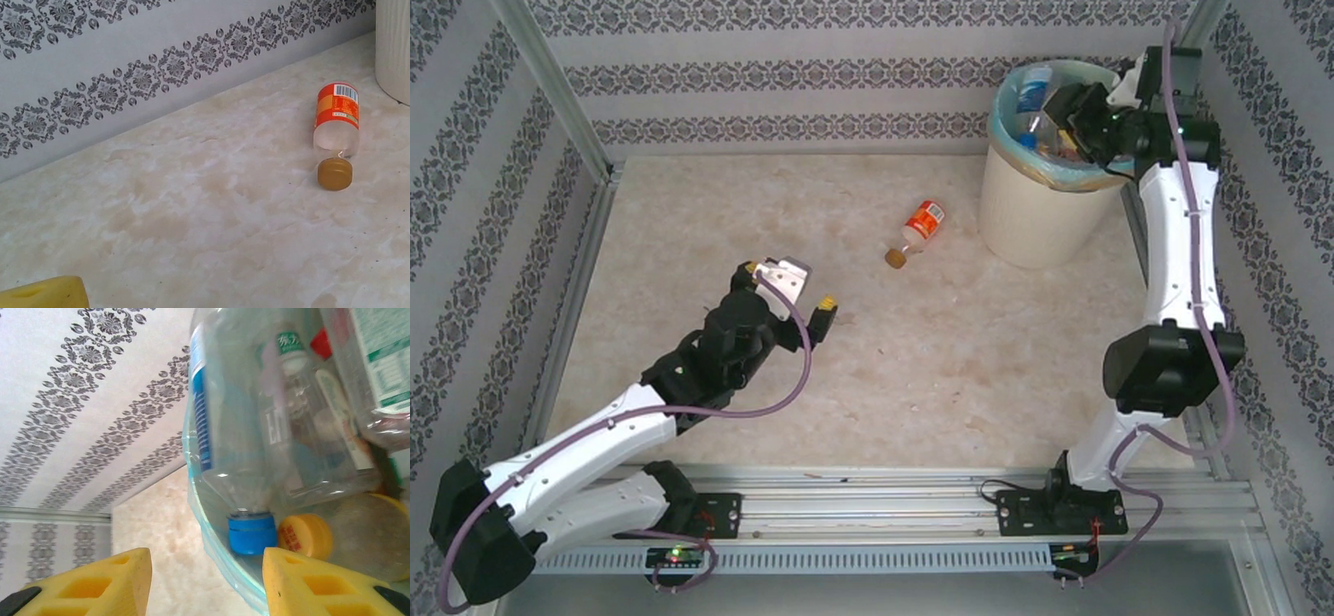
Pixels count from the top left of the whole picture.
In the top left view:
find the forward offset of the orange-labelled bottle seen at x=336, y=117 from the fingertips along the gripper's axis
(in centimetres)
Approximately 34 cm
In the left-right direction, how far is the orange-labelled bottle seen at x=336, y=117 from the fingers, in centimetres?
10 cm right
